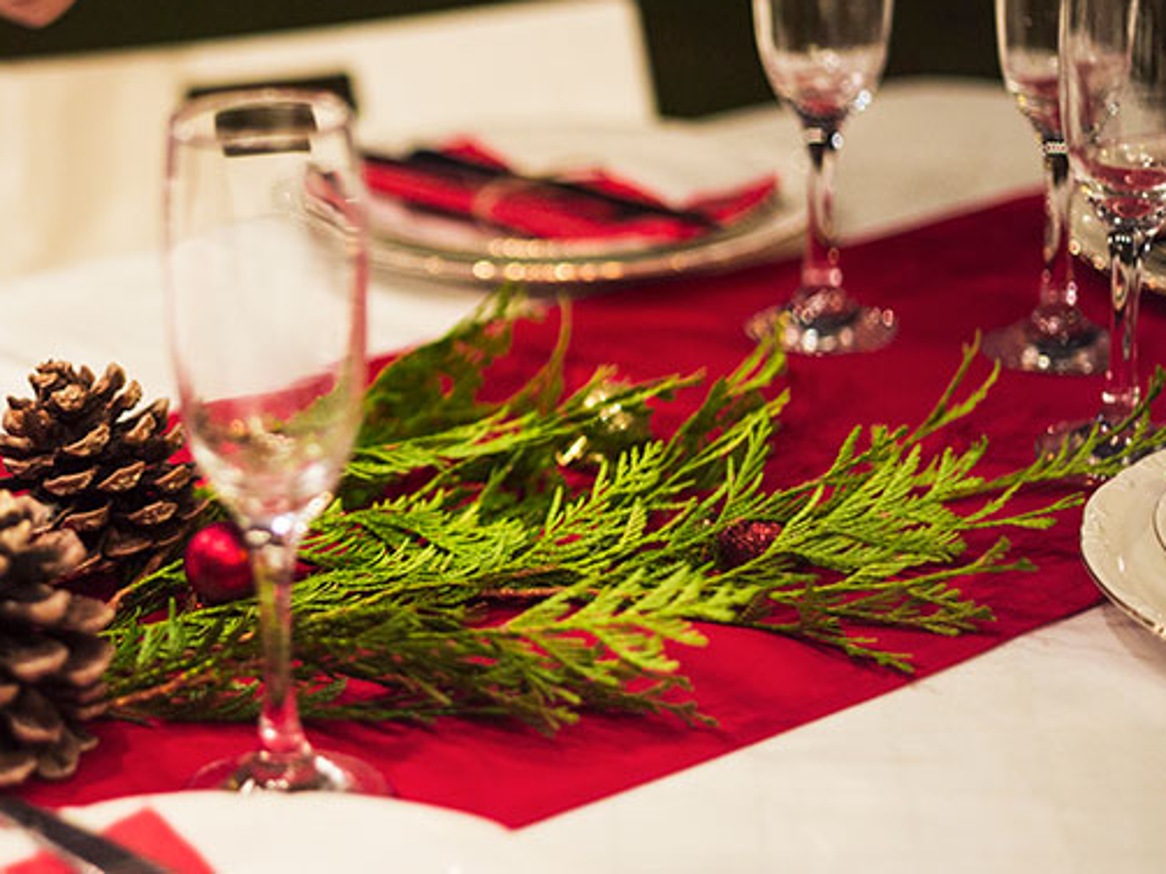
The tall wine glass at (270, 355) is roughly 6 cm across.
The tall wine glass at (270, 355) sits 91 cm from the camera.
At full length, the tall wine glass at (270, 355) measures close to 22 cm.
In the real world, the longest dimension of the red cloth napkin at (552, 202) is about 20 cm.
